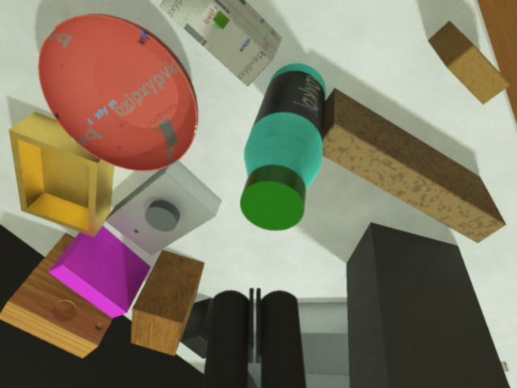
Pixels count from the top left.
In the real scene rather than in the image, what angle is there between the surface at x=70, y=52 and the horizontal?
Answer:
roughly 43 deg
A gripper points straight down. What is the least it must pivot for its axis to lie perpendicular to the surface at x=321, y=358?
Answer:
roughly 0 deg
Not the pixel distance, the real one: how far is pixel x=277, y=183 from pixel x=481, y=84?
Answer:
roughly 13.0 cm
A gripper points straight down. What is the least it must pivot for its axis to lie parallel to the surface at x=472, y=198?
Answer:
roughly 0 deg
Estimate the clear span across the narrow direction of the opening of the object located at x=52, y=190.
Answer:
roughly 6.3 cm
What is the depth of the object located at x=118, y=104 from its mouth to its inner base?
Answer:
roughly 2.9 cm
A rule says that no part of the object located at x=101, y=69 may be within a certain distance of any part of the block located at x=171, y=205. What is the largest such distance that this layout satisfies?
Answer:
roughly 1.1 cm
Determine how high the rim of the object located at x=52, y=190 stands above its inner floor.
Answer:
roughly 2.7 cm
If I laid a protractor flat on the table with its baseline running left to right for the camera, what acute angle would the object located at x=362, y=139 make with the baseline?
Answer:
roughly 28 deg
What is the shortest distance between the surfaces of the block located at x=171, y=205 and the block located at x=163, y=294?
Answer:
roughly 1.5 cm
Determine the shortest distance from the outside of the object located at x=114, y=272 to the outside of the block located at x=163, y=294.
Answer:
roughly 1.1 cm
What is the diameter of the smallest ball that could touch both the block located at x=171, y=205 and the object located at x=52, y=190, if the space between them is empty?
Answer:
roughly 0.5 cm
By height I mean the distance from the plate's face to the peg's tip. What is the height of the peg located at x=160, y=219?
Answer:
roughly 1.0 cm
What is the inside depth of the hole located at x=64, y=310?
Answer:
roughly 0.3 cm
